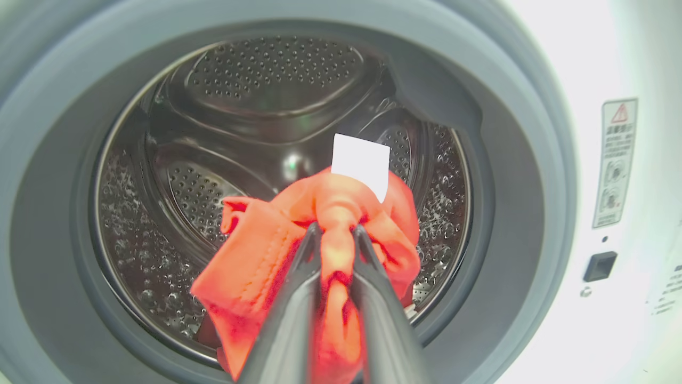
What's the camera depth reading for the surface at (112, 280)? Give it in cm. Format: JSON
Answer: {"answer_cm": 19.5}
Okay, how far behind the surface at (497, 126) does the surface at (539, 308) sit? Give it in cm. Format: JSON
Answer: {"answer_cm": 3.6}
What's the distance from my viewpoint to the surface at (603, 246)? Give it in cm. Format: JSON
Answer: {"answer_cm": 15.3}
Which would the camera see as farther away: the surface at (494, 191) or the surface at (447, 74)? Format: JSON
Answer: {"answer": "surface at (494, 191)"}
The surface at (624, 206) — depth? Give it in cm. Format: JSON
Answer: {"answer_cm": 14.3}
